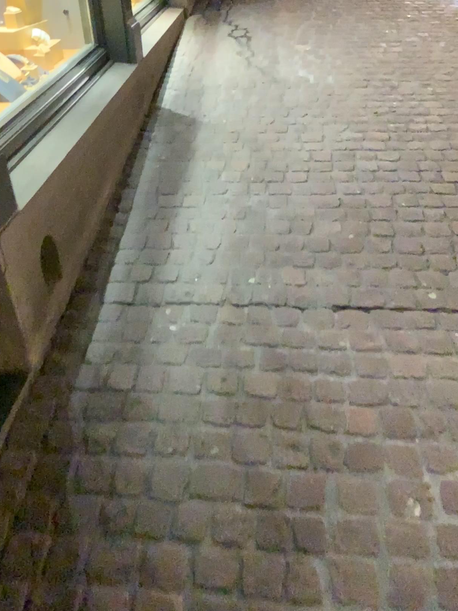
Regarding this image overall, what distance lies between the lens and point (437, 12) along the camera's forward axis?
472cm

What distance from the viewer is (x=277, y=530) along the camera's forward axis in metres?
1.38

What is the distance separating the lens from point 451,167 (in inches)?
106

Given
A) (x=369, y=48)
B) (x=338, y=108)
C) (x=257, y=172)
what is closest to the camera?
(x=257, y=172)

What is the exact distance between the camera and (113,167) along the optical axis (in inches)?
105

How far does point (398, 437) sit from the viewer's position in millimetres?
1567

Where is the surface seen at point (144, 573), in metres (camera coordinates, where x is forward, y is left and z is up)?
(1.31, 0.18, -0.57)

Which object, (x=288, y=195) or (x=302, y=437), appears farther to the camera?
(x=288, y=195)

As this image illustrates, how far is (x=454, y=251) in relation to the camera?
7.18 ft

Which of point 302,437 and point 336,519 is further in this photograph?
point 302,437

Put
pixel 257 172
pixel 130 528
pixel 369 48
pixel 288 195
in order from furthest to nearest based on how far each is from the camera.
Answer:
pixel 369 48 → pixel 257 172 → pixel 288 195 → pixel 130 528

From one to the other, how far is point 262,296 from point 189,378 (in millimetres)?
434

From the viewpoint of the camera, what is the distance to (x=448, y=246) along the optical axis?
2.22 metres

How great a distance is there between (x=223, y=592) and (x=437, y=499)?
1.77ft

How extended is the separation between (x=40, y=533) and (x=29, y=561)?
0.22ft

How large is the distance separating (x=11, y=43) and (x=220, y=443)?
7.39 feet

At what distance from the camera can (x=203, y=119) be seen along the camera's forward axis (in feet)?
10.5

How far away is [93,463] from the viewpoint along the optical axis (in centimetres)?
154

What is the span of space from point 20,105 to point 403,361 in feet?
5.45

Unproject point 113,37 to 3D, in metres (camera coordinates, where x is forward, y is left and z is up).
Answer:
(3.03, 0.59, 1.38)

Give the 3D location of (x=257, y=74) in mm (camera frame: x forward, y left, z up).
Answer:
(3738, -178, 1458)

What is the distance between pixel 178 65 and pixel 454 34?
2015mm

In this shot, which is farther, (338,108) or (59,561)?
(338,108)
